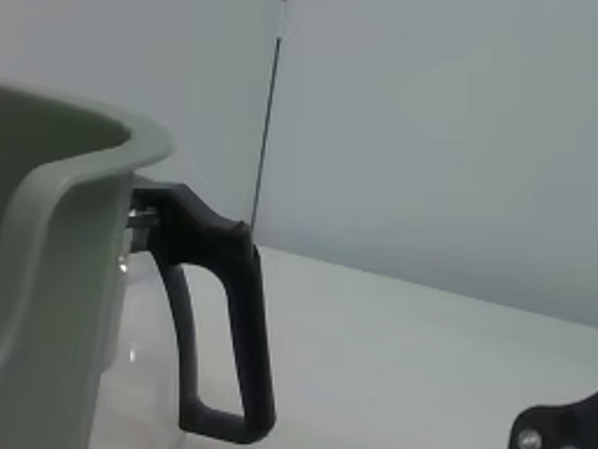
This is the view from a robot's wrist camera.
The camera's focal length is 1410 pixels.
Depth estimate for point column 359, row 417, please. Report lengths in m. Around 0.702 m.
Depth estimate for point column 43, row 366, please. Report lengths in m. Around 0.298 m.
Depth estimate for point column 294, row 115, please. Report lengths in m. Around 0.979 m.
Depth estimate for point column 513, row 236, please. Report lengths in m. Around 0.947 m.
